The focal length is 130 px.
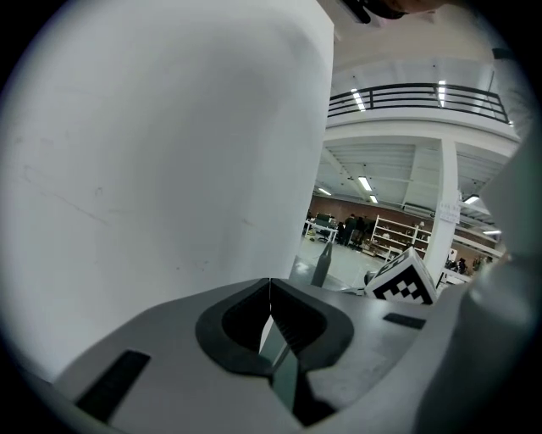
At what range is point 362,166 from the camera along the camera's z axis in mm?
3044

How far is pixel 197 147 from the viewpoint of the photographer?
14.1cm

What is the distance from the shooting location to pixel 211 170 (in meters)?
0.159

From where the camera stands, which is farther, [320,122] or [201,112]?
[320,122]

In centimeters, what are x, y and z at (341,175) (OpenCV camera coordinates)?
(229.5, -137.3, 371.3)

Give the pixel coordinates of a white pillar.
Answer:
[445, 213]

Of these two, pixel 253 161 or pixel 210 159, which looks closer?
pixel 210 159

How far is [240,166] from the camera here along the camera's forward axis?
184 mm

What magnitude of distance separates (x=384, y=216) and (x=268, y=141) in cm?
645.7

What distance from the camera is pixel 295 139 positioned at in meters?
0.238

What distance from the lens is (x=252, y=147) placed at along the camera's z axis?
18.8 cm

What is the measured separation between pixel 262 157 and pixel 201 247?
172 millimetres

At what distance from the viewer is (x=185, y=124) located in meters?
0.123

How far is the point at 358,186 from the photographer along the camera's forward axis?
14.005 feet

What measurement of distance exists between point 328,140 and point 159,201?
2750 millimetres

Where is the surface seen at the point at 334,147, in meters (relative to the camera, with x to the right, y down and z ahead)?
(1.527, -1.698, 2.670)

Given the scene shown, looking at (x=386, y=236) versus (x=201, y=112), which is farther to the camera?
(x=386, y=236)

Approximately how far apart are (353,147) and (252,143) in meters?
3.281
